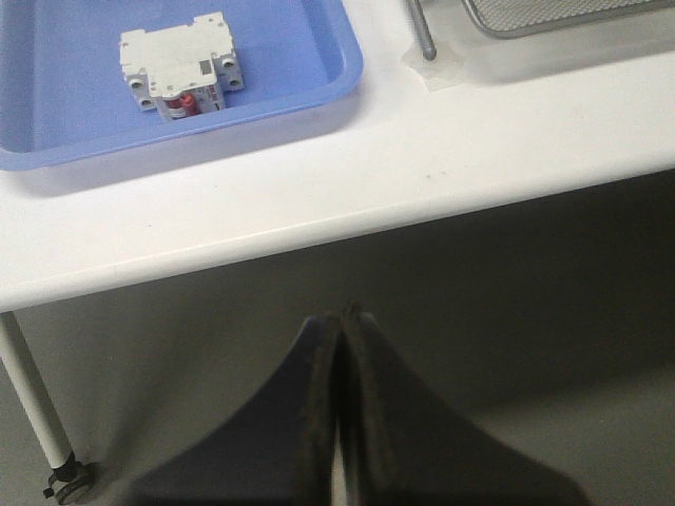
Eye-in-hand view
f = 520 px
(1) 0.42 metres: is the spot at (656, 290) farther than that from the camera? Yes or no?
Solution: yes
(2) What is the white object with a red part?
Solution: It looks like a circuit breaker.
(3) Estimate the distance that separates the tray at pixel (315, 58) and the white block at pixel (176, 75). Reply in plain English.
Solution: The Euclidean distance from the tray at pixel (315, 58) to the white block at pixel (176, 75) measures 0.108 metres.
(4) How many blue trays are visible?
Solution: One
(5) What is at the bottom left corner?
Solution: It is a white table leg with a dark caster wheel.
